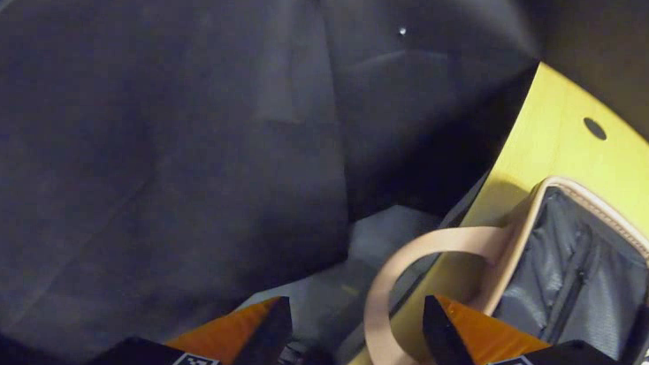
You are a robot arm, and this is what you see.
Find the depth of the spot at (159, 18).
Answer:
21.4 cm
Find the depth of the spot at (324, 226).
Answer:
65.0 cm
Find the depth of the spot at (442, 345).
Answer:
9.8 cm
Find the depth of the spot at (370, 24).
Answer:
37.1 cm
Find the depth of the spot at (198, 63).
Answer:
28.5 cm
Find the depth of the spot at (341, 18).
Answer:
34.3 cm
